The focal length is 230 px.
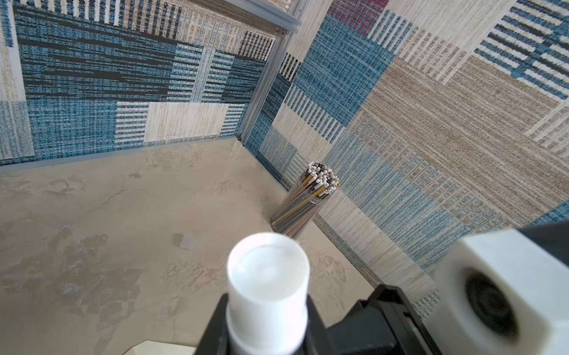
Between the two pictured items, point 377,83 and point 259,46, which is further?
point 259,46

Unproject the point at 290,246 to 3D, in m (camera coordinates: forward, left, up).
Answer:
(0.071, -0.001, -0.019)

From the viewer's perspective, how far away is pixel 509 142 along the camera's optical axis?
48.4 cm

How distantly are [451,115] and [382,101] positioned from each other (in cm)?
14.3

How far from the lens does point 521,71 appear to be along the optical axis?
0.454m

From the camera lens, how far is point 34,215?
0.347 meters

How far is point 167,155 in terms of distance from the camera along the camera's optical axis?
58.9 cm

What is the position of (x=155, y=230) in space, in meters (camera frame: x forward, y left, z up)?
(0.435, 0.250, -0.096)

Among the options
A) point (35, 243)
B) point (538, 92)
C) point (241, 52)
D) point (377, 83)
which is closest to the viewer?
point (35, 243)

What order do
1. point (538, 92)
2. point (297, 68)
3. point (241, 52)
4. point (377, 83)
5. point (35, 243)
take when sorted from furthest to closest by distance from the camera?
1. point (297, 68)
2. point (241, 52)
3. point (377, 83)
4. point (538, 92)
5. point (35, 243)

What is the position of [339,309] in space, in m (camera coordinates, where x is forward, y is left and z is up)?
(0.534, -0.117, -0.273)

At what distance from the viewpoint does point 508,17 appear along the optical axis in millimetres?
448

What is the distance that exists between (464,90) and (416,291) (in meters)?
0.465

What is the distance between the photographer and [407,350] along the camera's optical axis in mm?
121

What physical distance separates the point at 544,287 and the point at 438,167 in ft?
1.834

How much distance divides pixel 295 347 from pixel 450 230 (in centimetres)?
62.7

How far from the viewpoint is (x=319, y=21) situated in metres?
0.640

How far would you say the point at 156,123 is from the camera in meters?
0.583

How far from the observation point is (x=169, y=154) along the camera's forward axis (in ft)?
1.959

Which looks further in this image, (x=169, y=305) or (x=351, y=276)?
(x=351, y=276)

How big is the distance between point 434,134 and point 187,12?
588 millimetres

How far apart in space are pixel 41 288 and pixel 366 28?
0.768m

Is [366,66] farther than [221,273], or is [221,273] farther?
[366,66]
